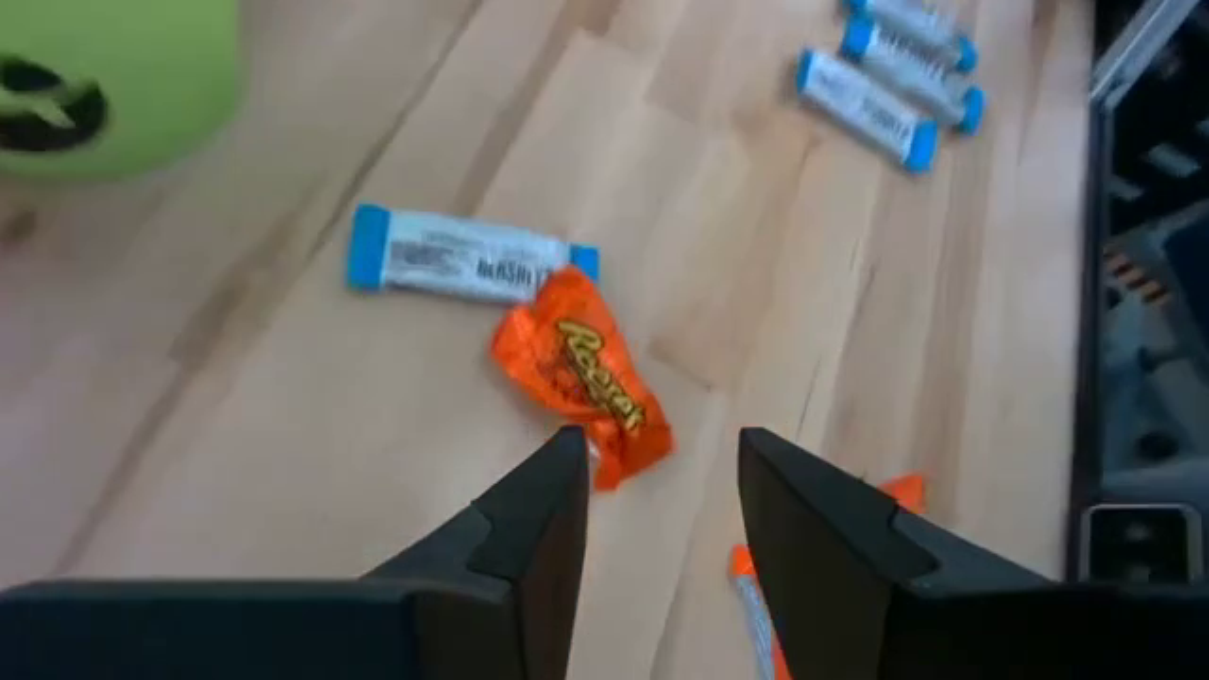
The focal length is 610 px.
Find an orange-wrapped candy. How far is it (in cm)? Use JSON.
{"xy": [560, 352], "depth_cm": 22.5}
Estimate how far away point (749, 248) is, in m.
0.289
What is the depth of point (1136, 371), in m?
1.325
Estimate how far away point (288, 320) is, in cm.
21.8
